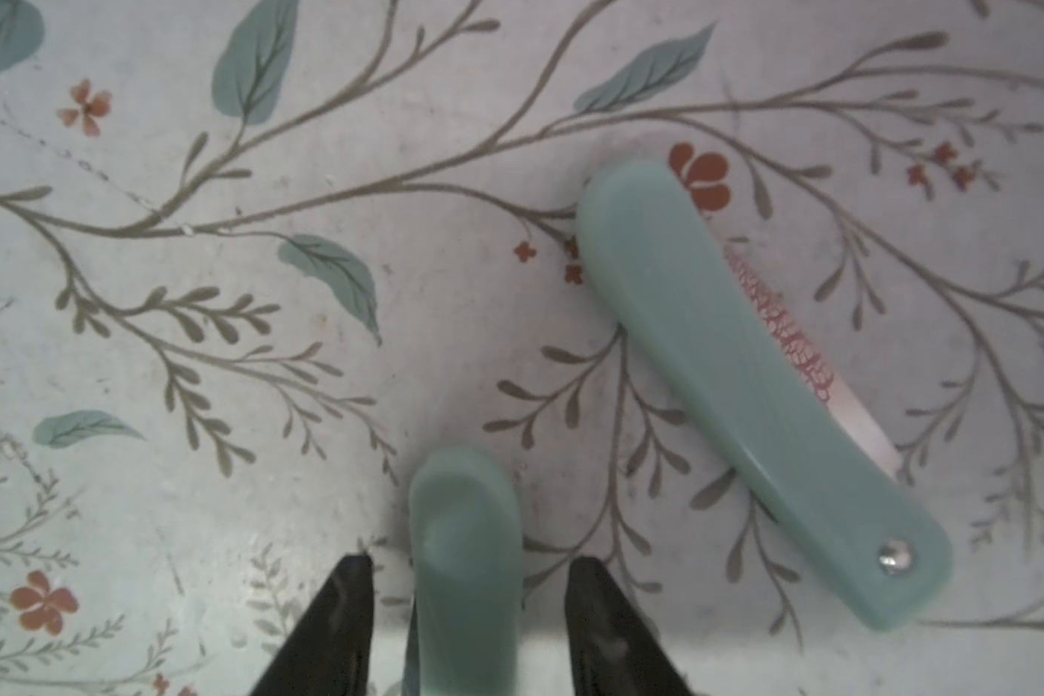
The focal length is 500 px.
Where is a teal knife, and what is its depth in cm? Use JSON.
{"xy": [876, 546], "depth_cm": 9.5}
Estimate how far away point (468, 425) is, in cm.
10.6
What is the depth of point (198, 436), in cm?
10.9
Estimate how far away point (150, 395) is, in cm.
10.9
